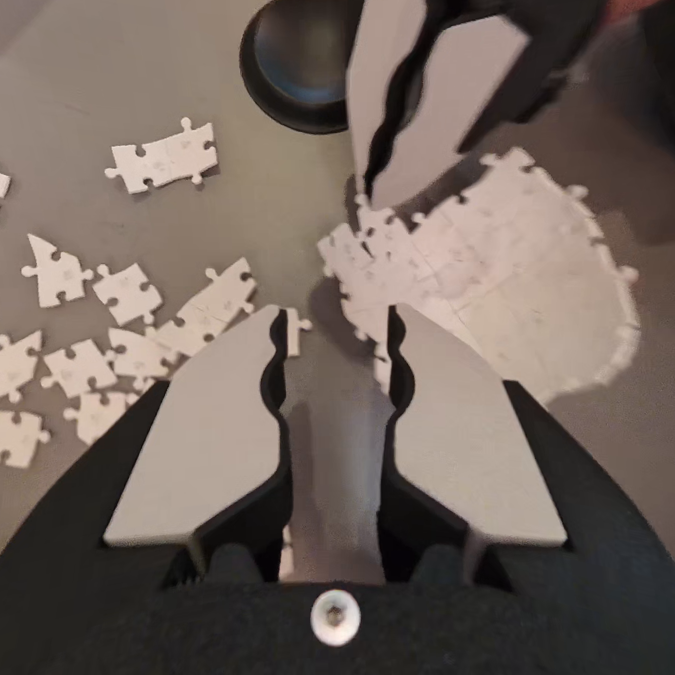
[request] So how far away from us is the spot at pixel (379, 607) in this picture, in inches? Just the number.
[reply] 2.0
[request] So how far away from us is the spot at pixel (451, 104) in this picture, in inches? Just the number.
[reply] 5.7
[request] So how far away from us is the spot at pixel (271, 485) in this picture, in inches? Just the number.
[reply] 2.7
